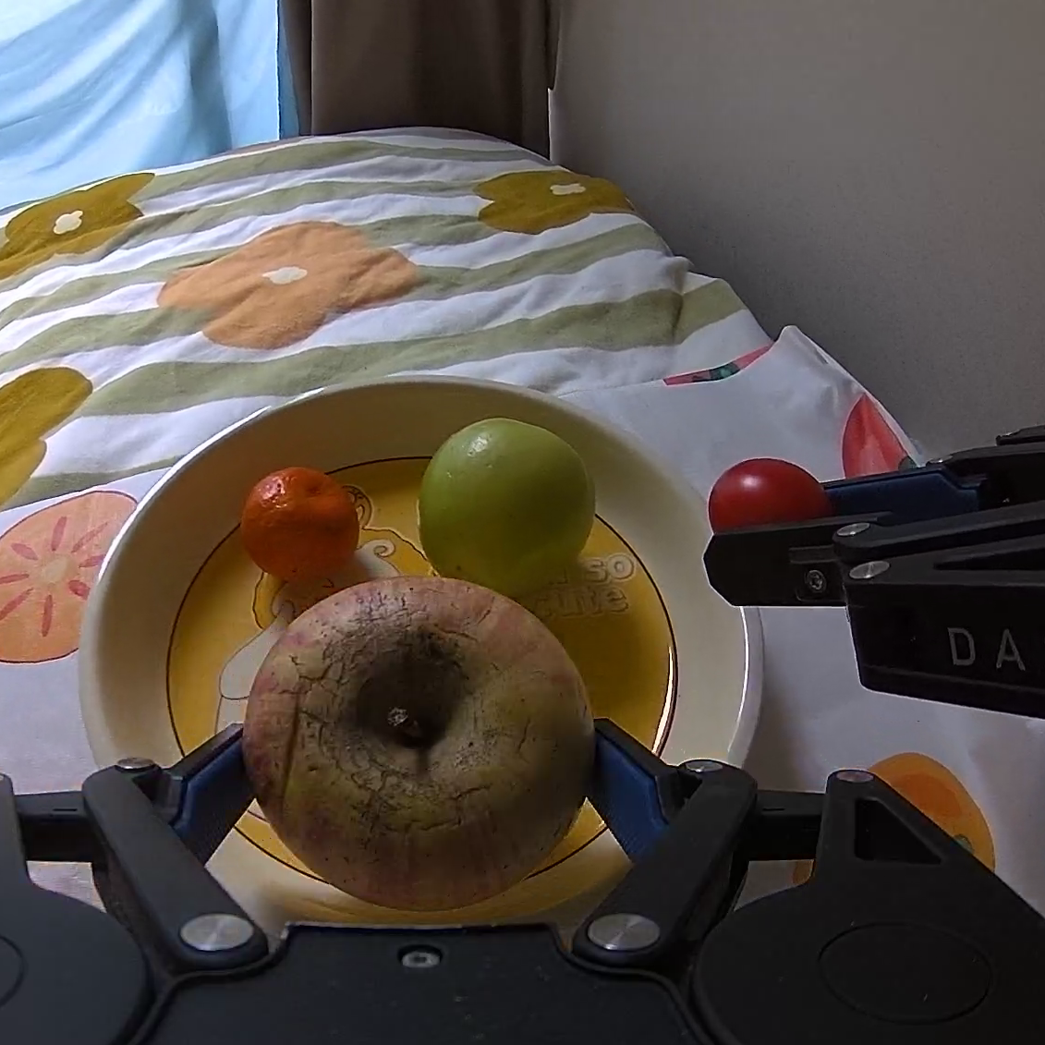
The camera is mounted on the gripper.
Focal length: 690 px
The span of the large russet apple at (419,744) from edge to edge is 0.064 m.
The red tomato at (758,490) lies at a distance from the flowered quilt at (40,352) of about 0.724 m.
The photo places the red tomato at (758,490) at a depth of 0.152 m.
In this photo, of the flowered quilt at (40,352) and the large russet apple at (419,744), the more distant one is the flowered quilt.
